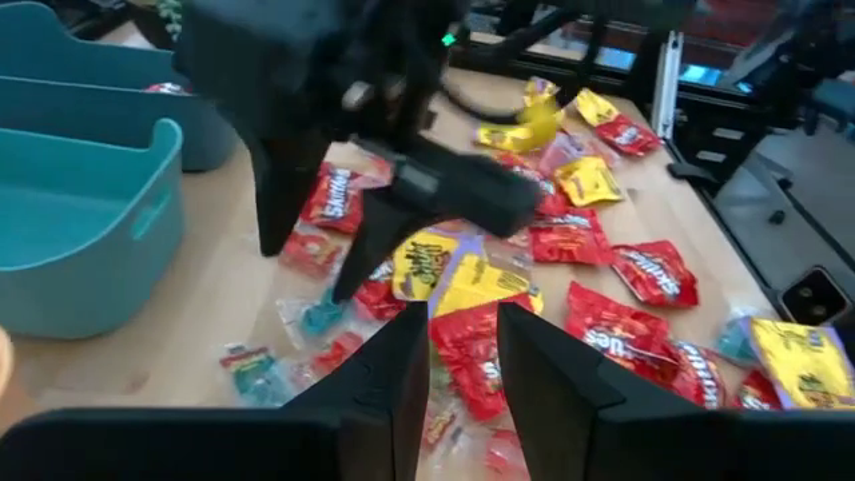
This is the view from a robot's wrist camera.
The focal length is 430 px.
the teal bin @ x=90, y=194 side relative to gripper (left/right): Left.
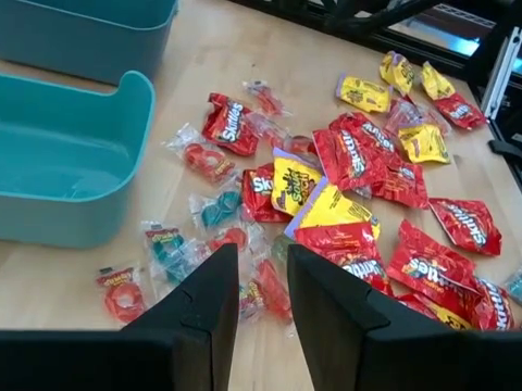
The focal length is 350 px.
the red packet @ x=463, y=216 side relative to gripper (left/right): Right.
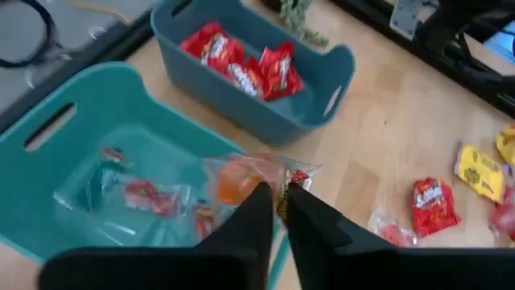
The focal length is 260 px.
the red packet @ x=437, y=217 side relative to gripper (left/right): Right.
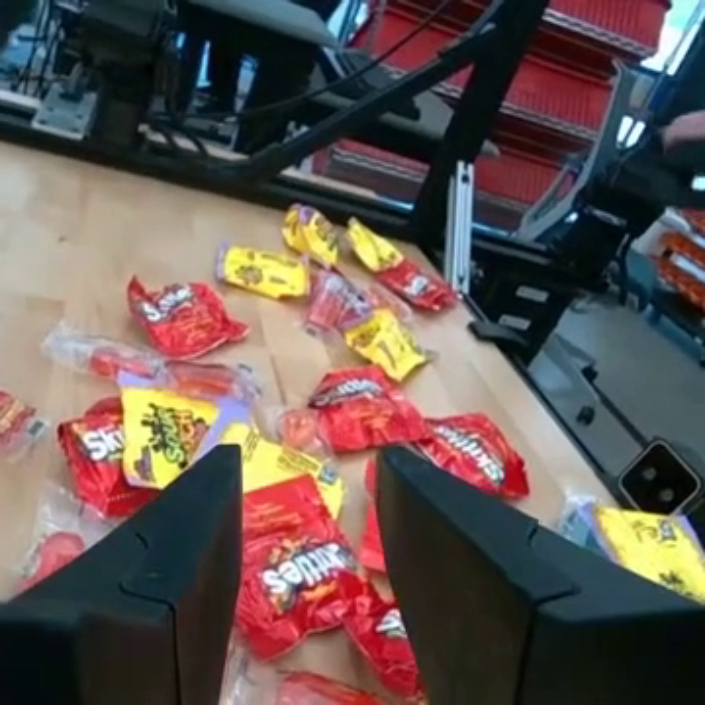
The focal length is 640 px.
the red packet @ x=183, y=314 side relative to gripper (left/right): Left.
